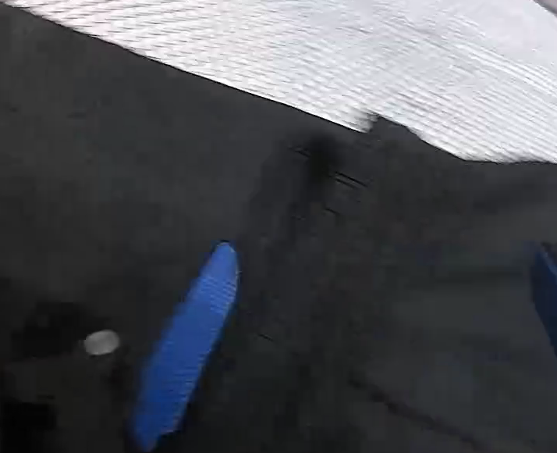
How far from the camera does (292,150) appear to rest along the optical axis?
0.788ft

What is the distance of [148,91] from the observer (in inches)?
8.70

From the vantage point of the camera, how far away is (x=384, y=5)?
355 mm

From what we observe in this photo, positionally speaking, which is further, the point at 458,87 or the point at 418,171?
the point at 458,87

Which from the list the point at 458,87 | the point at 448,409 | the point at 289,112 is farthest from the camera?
the point at 458,87

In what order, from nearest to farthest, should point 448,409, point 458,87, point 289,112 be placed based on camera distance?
1. point 448,409
2. point 289,112
3. point 458,87

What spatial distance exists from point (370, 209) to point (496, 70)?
0.233 metres

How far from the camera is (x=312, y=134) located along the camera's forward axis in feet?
0.813

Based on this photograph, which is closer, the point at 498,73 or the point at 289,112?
the point at 289,112

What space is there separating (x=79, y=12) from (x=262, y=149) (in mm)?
136

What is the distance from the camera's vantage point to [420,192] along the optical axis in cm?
25.3

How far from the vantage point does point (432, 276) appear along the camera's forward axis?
0.233 m

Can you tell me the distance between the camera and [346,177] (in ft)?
0.803

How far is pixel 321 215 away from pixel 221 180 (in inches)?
2.00

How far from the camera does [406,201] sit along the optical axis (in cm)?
24.8

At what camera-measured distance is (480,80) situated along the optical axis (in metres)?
0.359

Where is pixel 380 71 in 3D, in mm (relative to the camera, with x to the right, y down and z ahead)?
(69, -107, 317)

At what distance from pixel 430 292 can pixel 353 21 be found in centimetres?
21.2

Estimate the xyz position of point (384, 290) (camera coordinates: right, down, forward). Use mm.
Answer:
(48, 30, 222)

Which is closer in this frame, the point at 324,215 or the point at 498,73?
the point at 324,215

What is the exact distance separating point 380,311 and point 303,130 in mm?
99

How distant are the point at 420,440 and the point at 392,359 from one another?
3.9cm

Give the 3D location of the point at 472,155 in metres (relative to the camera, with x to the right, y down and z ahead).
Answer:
(0.133, -0.047, 0.312)
